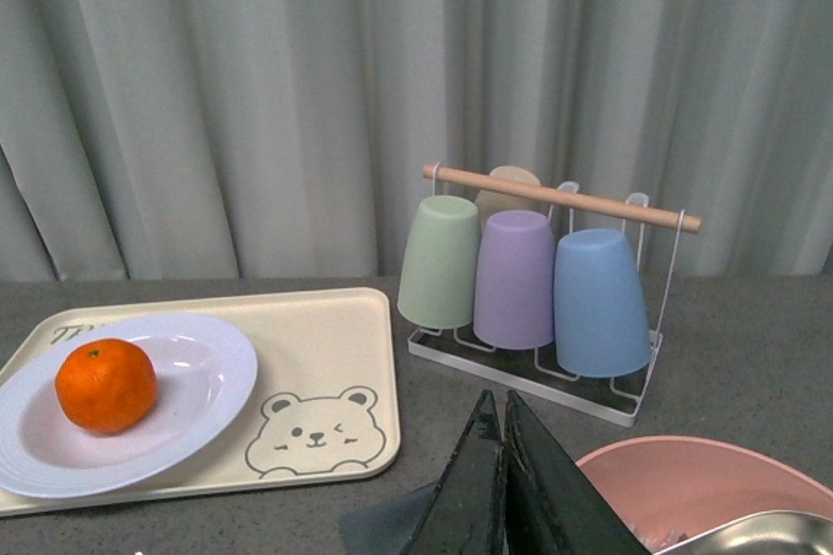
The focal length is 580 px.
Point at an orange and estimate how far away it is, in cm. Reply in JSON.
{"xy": [106, 380], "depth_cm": 46.9}
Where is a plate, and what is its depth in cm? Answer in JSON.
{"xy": [32, 452], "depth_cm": 45.3}
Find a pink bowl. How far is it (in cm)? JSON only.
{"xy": [665, 484], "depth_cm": 36.8}
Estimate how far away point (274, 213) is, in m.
0.684
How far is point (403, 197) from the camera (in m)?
0.697
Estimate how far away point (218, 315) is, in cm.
65.9
